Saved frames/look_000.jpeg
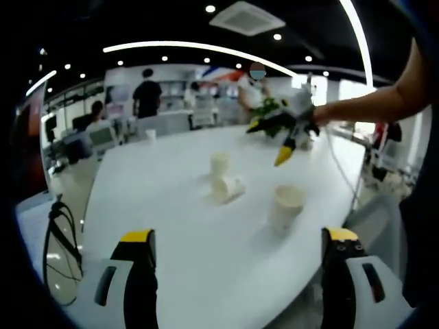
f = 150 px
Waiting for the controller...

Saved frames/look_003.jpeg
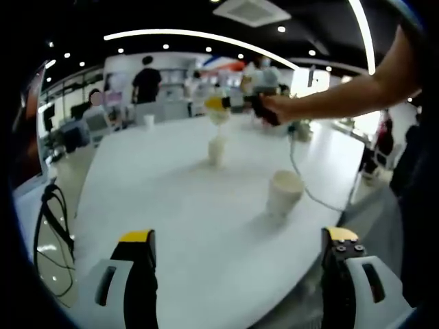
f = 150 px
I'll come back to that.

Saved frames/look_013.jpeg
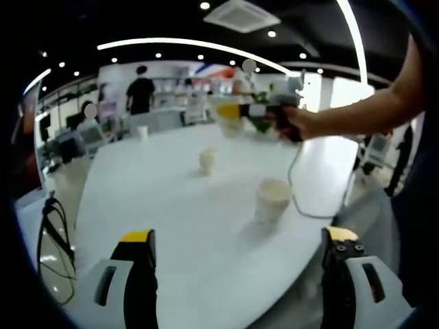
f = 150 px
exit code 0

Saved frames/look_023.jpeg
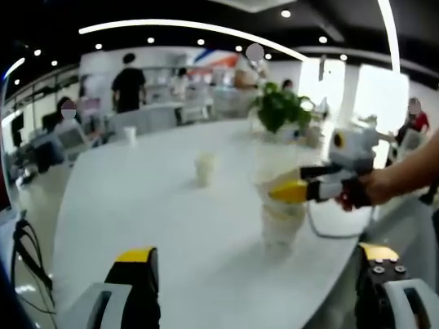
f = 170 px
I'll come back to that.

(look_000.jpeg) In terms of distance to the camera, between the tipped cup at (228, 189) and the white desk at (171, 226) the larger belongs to the tipped cup.
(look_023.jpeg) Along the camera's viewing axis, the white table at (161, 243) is 0.33 m out.
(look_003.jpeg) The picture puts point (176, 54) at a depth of 4.10 m.
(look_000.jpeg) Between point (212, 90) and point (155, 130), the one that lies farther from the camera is point (212, 90).
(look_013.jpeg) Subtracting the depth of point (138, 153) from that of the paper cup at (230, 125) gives -0.37 m.
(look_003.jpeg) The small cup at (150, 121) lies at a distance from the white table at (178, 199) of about 0.80 m.
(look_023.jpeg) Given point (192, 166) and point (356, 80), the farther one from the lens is point (356, 80).
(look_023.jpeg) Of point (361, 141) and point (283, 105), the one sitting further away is point (283, 105).
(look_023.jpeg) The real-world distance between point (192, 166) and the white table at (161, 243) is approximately 0.37 m.
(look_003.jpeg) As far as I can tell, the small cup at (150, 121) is 0.87 m from the camera.
